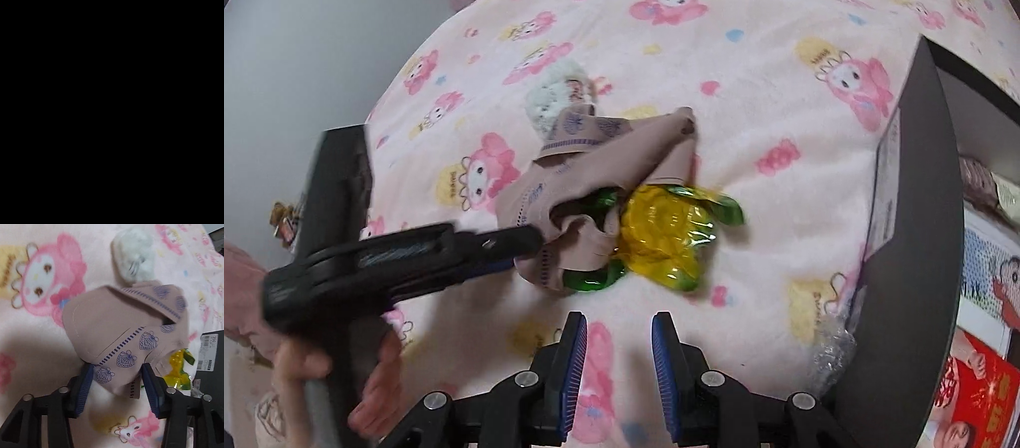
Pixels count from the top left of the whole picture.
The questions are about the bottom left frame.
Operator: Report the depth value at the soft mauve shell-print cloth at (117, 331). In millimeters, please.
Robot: 110 millimeters
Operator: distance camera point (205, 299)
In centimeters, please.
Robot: 27.3 centimeters
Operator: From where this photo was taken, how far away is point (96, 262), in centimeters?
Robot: 11.0 centimeters
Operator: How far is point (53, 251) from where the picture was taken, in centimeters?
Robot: 8.2 centimeters
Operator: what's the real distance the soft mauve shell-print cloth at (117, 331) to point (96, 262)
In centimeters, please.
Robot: 7.1 centimeters
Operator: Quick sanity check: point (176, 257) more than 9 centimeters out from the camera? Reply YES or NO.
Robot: YES
